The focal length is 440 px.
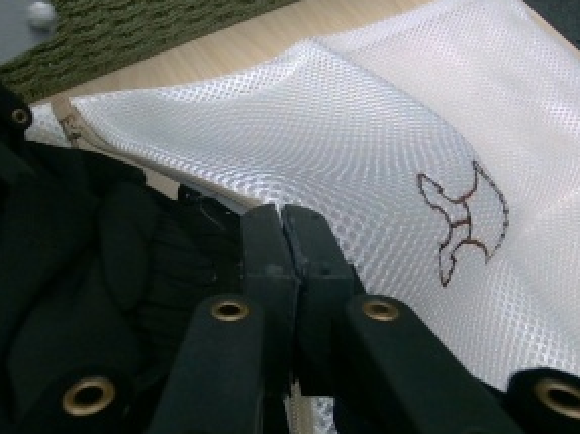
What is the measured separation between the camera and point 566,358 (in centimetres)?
26.6

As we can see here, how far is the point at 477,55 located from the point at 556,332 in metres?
0.22

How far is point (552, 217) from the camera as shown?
1.010 ft

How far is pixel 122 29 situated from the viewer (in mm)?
289

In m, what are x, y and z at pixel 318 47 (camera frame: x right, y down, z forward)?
(0.021, -0.128, 0.334)

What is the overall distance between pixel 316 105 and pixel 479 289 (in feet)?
0.50

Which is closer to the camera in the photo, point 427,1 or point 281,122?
point 281,122

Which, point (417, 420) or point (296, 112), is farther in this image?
point (296, 112)

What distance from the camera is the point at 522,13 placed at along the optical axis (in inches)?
15.51

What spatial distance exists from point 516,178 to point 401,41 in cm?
13.9

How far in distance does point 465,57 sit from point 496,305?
0.20 meters

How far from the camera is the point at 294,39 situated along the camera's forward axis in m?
0.35

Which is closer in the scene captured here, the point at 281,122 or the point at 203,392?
the point at 203,392

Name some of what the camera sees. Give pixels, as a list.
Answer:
- black garment [65, 275]
- small dark emblem [465, 223]
- mesh bag [378, 144]

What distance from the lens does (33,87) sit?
0.28 metres

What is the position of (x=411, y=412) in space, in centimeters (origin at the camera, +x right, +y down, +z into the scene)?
(1.4, 2.3, 5.3)

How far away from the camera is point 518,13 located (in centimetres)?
39.3

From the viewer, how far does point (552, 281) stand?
0.29 metres
